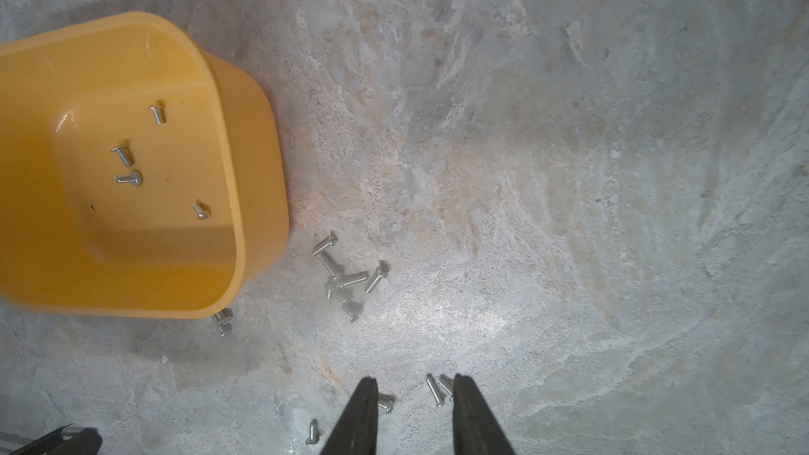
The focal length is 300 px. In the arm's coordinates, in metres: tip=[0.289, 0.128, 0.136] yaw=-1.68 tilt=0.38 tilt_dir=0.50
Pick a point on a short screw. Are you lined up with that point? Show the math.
Short screw: at (379, 274)
Going straight down, the gripper lands at: (457, 265)
Offset right in the image ≈ -0.057 m
Offset up in the image ≈ -0.008 m
Image right, in the arm's axes = (cos(yaw), sin(yaw)) = (cos(-1.68), sin(-1.68)) = (-0.109, -0.994)
Image up, in the arm's axes = (-sin(yaw), cos(yaw)) = (0.994, -0.109)
Move = offset right · image right + offset up · image up = -0.057 · (-0.109, -0.994) + (-0.008) · (0.994, -0.109) = (-0.002, 0.058) m
Target = tip + move = (0.289, 0.128) + (-0.002, 0.058) = (0.287, 0.186) m
Distance to move = √((-0.002)² + 0.058²) = 0.058 m
Lined up (within 0.02 m)? 0.058 ≥ 0.02, so no
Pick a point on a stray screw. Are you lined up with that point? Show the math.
Stray screw: at (429, 378)
Going straight down, the gripper lands at: (457, 265)
Offset right in the image ≈ -0.020 m
Offset up in the image ≈ -0.088 m
Image right, in the arm's axes = (cos(yaw), sin(yaw)) = (cos(-1.68), sin(-1.68)) = (-0.109, -0.994)
Image up, in the arm's axes = (-sin(yaw), cos(yaw)) = (0.994, -0.109)
Move = offset right · image right + offset up · image up = -0.020 · (-0.109, -0.994) + (-0.088) · (0.994, -0.109) = (-0.085, 0.029) m
Target = tip + move = (0.289, 0.128) + (-0.085, 0.029) = (0.204, 0.157) m
Distance to move = √((-0.085)² + 0.029²) = 0.090 m
Lined up (within 0.02 m)? 0.090 ≥ 0.02, so no
